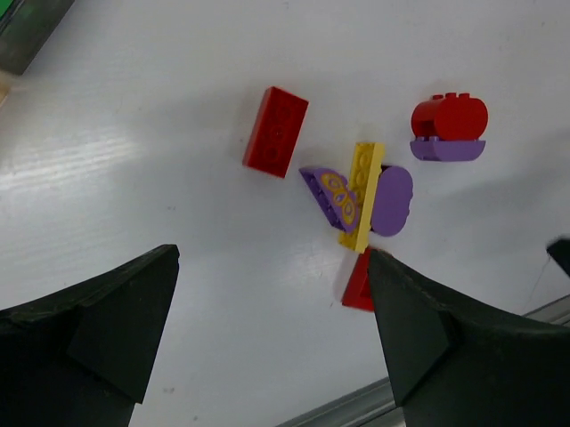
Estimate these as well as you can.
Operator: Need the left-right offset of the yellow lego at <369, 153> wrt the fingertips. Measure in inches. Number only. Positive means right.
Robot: 3.0
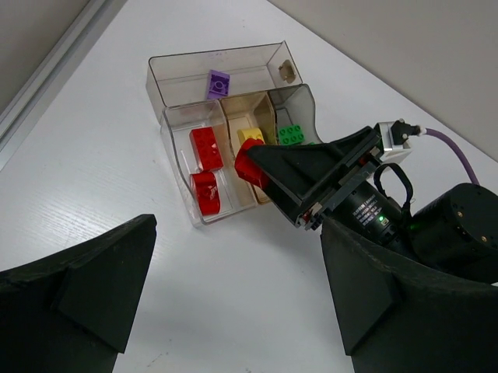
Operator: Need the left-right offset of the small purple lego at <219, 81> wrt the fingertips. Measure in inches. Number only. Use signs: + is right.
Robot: -1.7
